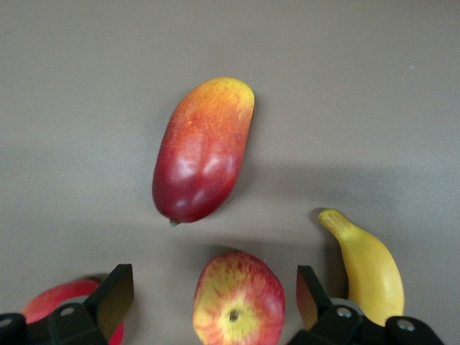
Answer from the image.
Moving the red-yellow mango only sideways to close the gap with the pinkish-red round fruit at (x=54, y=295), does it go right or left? Left.
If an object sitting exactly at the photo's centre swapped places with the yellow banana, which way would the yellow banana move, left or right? Left.
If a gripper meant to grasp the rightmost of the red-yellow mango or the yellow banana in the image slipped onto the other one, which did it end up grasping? The red-yellow mango.
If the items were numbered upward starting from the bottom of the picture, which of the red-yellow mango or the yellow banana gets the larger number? The red-yellow mango.
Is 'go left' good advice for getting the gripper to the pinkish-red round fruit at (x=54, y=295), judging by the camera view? Yes.
